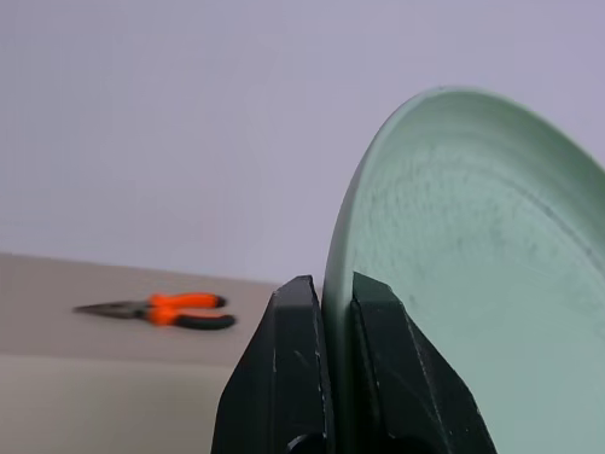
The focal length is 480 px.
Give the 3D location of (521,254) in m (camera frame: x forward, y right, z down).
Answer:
(0.177, 0.080, 0.010)

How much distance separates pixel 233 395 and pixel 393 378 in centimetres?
2.2

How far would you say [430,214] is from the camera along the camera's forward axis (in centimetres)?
15.0

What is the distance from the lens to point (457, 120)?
164 mm

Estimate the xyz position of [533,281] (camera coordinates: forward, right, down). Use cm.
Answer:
(17.5, 8.4, 2.0)

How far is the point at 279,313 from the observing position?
75mm

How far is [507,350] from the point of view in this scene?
152mm

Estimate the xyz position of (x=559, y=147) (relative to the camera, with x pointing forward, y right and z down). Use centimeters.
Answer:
(19.1, 10.0, -3.1)

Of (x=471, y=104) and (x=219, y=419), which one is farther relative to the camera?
(x=471, y=104)

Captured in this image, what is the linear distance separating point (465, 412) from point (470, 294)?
0.304 feet

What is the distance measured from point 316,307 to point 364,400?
17 millimetres

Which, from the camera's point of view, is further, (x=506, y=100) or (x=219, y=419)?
(x=506, y=100)

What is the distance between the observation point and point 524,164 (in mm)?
188

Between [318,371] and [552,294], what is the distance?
0.482 feet

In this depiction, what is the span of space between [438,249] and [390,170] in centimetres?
3.0

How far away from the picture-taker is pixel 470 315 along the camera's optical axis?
147mm

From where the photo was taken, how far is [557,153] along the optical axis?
192mm

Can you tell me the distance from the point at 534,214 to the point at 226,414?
165 mm

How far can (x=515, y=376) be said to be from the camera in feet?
0.49

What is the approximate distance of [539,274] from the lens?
0.589ft
